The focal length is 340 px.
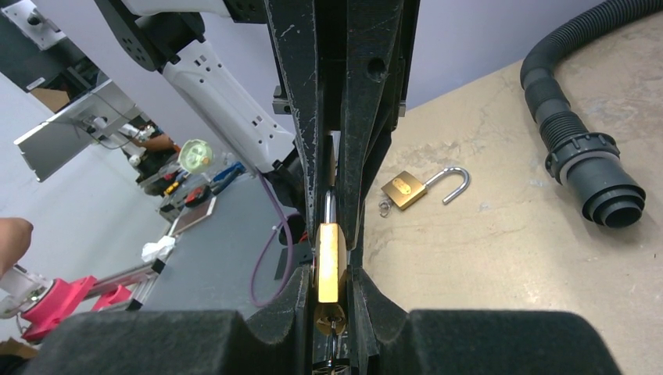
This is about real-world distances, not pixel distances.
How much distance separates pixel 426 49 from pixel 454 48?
0.054 meters

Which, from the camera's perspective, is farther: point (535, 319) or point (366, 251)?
point (366, 251)

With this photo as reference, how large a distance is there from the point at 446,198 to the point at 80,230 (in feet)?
7.427

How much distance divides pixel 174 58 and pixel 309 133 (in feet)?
1.204

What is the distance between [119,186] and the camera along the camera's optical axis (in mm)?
2254

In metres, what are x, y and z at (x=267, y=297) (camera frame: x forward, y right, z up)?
(0.542, -0.111, -0.169)

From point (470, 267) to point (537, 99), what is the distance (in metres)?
0.262

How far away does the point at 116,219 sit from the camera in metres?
2.174

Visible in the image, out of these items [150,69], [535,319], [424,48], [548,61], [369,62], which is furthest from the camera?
[424,48]

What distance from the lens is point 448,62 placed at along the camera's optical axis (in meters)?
0.681

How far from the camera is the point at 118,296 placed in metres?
0.802

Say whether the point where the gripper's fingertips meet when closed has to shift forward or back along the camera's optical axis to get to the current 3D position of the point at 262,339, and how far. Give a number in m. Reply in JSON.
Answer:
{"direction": "back", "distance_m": 0.105}

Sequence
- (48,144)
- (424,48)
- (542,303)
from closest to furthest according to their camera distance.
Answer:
(542,303) < (424,48) < (48,144)

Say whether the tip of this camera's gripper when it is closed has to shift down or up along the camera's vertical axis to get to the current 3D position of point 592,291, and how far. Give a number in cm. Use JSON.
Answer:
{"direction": "down", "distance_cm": 5.7}

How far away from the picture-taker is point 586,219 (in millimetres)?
343

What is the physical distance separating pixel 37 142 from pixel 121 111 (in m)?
0.258

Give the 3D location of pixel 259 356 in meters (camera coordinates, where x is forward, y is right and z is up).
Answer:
(0.040, -0.009, -0.020)

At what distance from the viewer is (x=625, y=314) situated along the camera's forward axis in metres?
0.287

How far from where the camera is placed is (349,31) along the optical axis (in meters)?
0.137

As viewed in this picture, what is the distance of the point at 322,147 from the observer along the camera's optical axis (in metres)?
0.151

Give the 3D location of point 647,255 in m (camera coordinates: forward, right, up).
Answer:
(0.310, 0.287, -0.059)

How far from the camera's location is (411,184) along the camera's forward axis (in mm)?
536

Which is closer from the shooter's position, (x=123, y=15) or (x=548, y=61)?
(x=123, y=15)

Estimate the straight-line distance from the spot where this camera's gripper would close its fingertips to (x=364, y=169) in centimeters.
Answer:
5.9

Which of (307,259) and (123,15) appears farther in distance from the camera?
(307,259)

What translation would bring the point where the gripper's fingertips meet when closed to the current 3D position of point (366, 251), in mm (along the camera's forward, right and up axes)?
(361, 45, -54)

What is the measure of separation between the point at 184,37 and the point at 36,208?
2.053m
